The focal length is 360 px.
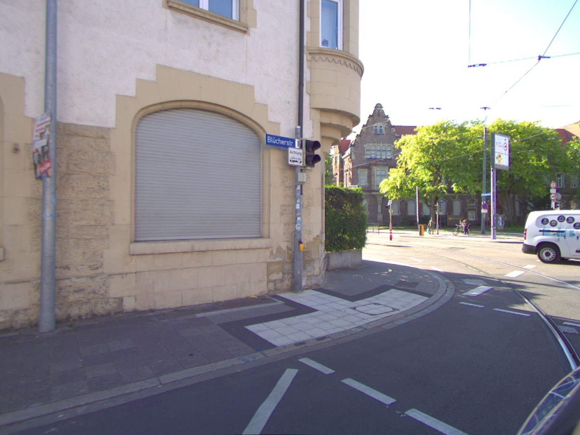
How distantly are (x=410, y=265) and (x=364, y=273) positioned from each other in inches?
109

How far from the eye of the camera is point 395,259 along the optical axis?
1403 centimetres

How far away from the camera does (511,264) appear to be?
41.3 feet

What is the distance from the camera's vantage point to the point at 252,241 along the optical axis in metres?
6.94

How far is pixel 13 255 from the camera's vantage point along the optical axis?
474 centimetres

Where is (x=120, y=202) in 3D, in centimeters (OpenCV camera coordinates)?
(-270, -24, 559)

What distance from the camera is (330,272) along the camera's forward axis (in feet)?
32.2

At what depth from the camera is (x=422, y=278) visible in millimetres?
9301

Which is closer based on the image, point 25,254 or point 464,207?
point 25,254

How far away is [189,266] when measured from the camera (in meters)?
6.22

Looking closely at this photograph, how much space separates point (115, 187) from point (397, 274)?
7.32m

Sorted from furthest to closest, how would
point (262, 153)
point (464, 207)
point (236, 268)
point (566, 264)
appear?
point (464, 207)
point (566, 264)
point (262, 153)
point (236, 268)

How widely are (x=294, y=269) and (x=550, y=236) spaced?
10.5m

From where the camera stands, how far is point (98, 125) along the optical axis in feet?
17.7

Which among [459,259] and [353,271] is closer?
[353,271]

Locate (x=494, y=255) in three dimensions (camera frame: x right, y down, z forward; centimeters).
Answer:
(830, 149, 1514)

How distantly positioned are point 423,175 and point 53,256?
48.2m

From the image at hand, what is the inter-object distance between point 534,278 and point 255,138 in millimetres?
7826

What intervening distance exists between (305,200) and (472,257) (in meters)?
9.71

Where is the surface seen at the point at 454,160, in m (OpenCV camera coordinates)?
(18.19, -6.05, 40.87)

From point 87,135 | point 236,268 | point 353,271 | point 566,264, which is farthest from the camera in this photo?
point 566,264

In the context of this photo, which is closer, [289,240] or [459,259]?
[289,240]

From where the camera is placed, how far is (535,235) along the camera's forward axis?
13350 mm
